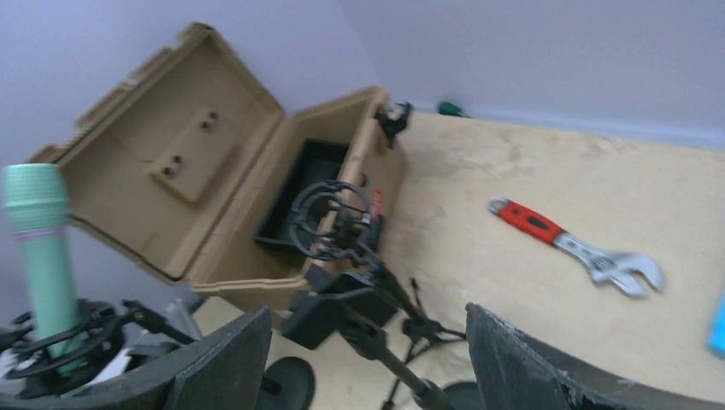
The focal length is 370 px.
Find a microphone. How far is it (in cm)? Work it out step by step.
Pixel: (36, 207)
Opposite edges: (26, 164), (67, 330)
Apparent span = √((67 − 26)² + (330 − 164)²) = 171 px
Actual span ≈ 16.4 cm
Depth = focal length × actual span / apparent span = 370 × 16.4 / 171 = 35.5 cm
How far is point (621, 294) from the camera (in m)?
0.408
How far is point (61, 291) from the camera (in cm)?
35.6
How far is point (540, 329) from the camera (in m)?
0.426
